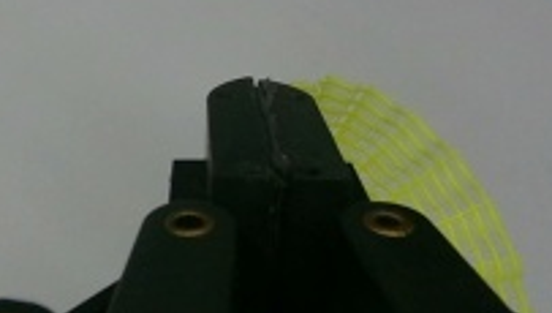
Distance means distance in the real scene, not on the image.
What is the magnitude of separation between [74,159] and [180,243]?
191mm

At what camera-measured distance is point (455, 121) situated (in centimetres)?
29.9

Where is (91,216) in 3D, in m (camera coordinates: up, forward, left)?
(-0.024, 0.236, 0.075)

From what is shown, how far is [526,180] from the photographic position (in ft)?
0.945

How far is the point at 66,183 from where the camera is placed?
0.240m

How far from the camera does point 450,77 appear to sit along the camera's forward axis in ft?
1.030

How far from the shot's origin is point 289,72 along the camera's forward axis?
0.295 m

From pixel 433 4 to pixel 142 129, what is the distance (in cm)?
18.5

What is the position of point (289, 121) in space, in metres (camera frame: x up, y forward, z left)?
(0.007, 0.108, -0.002)

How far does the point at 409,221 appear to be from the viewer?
0.079 metres

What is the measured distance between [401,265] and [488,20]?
0.997 ft

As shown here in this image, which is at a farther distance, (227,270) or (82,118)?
(82,118)

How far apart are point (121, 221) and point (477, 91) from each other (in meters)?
0.190

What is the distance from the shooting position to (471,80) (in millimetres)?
315

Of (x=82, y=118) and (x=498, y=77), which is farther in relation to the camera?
(x=498, y=77)

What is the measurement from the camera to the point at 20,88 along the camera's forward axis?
0.259 metres

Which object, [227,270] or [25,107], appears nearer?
[227,270]

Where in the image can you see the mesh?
(420,164)
